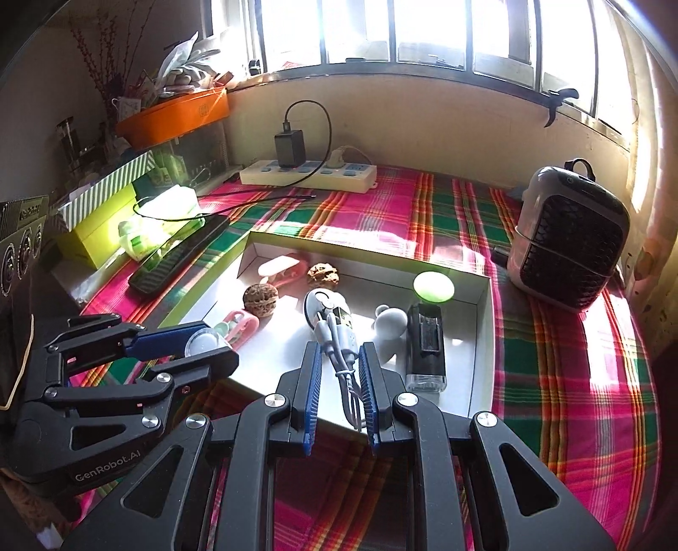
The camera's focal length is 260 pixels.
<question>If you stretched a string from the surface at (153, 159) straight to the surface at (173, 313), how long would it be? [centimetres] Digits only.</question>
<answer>38.0</answer>
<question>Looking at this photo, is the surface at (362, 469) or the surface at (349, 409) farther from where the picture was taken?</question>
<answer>surface at (362, 469)</answer>
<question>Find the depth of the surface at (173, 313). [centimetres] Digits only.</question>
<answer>18.4</answer>
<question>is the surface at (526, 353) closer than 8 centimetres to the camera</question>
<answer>No.</answer>
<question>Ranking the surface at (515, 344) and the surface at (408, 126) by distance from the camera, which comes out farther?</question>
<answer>surface at (408, 126)</answer>
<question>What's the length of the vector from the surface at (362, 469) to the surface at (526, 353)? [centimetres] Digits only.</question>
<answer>16.4</answer>
